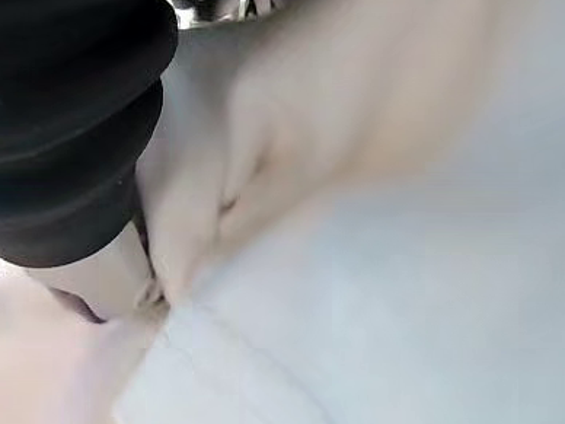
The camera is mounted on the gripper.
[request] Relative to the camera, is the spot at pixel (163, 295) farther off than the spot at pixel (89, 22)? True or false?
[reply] true
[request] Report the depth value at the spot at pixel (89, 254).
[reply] around 78 millimetres
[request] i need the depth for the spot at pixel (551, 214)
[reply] around 82 millimetres
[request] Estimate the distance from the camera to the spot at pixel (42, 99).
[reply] around 65 millimetres
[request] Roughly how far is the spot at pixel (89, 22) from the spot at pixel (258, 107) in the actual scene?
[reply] around 29 millimetres
